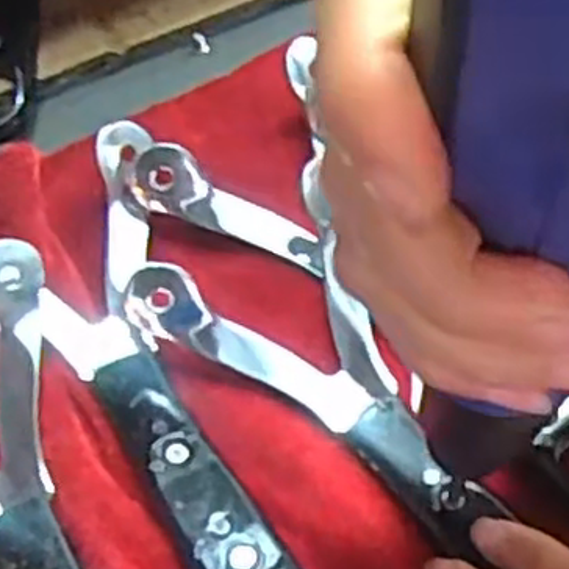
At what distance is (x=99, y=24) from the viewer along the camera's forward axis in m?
0.43

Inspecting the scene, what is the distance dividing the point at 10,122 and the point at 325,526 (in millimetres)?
208

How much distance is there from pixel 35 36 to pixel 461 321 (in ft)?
1.01

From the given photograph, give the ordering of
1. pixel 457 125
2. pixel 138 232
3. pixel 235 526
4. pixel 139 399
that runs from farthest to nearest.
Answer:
pixel 138 232 → pixel 139 399 → pixel 235 526 → pixel 457 125

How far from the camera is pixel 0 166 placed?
374mm

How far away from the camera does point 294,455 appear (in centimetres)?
32.4

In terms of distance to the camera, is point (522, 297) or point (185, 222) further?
point (185, 222)

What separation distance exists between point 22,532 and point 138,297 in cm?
8.1

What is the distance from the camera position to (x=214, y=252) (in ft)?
1.20

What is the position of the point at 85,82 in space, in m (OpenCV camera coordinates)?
(-0.079, -0.080, 0.421)

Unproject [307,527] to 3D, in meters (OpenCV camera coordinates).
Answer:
(0.007, 0.076, 0.312)

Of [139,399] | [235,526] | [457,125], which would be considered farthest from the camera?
[139,399]

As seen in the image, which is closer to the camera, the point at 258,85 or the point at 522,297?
the point at 522,297

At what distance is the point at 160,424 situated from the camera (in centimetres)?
32.4

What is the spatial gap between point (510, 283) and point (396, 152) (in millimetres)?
34

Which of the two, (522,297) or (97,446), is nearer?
(522,297)

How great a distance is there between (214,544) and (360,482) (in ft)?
0.17

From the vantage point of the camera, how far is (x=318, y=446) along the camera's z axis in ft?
1.07

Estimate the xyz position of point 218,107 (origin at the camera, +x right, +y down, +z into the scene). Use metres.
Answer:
(-0.025, -0.068, 0.402)

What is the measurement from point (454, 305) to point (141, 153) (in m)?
0.22

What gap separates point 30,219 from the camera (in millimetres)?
371

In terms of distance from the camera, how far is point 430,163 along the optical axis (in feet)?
0.49

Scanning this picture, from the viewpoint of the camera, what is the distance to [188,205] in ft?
1.20
